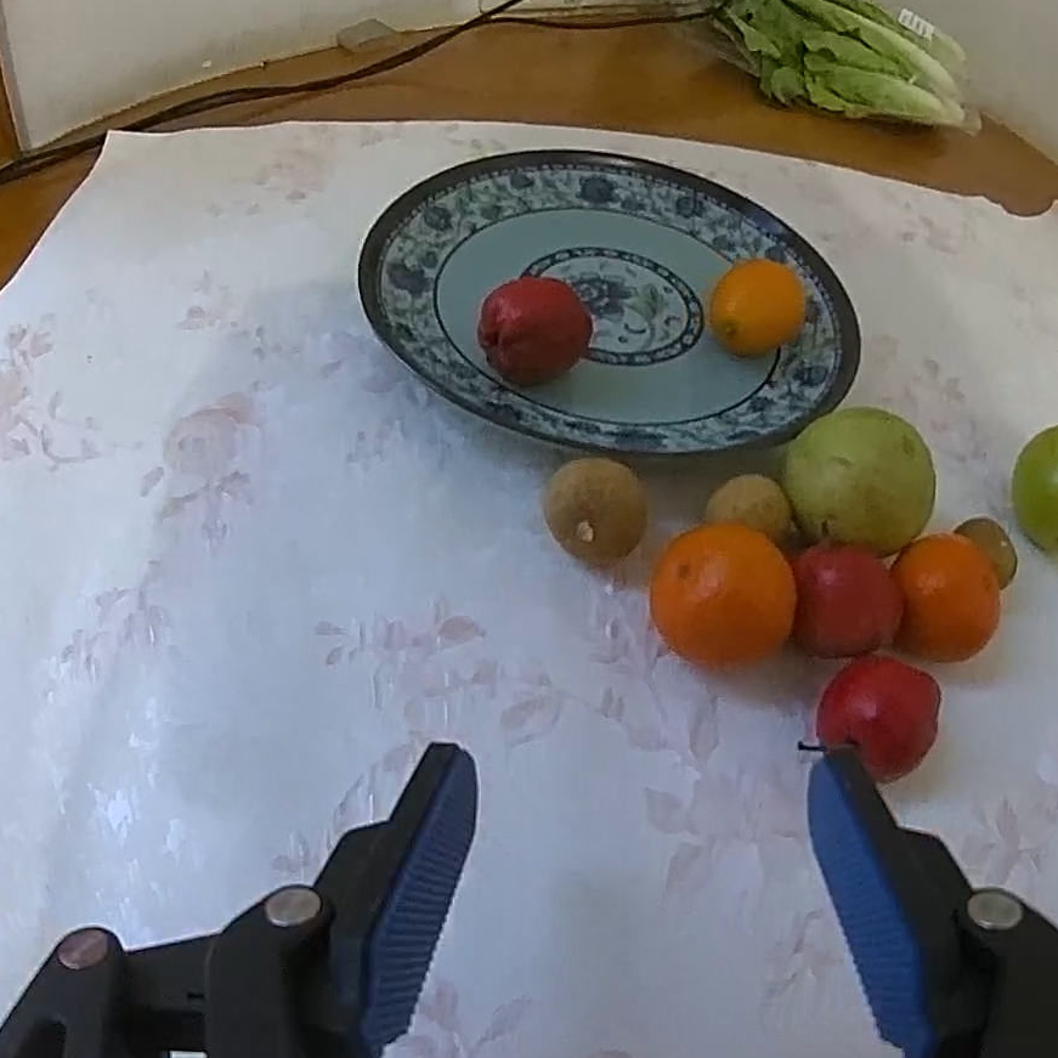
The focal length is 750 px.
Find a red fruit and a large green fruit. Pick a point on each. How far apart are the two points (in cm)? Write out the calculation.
Red fruit: at (536, 328), depth ≈ 20.1 cm
Large green fruit: at (860, 480), depth ≈ 18.6 cm
Offset across the image ≈ 9.7 cm
Depth offset = 20.1 - 18.6 = 1.5 cm
Distance = sqrt(offset across the image^2 + depth offset^2) = sqrt(9.7^2 + 1.5^2) = 9.8 cm
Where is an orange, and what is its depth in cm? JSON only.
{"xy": [757, 304], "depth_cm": 23.0}
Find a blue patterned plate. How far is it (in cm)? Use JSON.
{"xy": [426, 228], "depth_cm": 24.7}
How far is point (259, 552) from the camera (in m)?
0.179
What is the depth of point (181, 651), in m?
0.161
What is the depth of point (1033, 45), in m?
0.481
